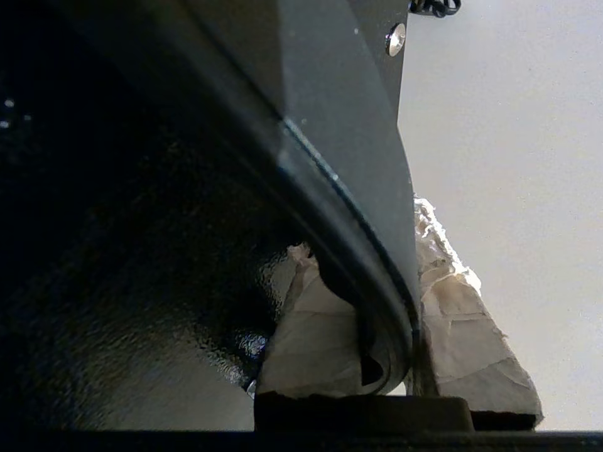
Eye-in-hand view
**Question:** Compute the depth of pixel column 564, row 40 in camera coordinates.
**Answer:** 0.228 m

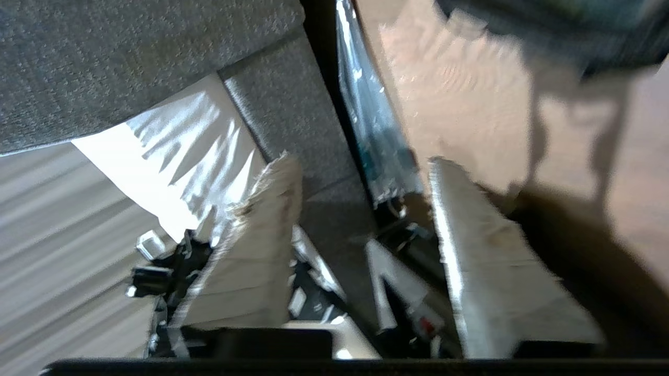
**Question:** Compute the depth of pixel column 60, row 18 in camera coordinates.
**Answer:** 0.545 m

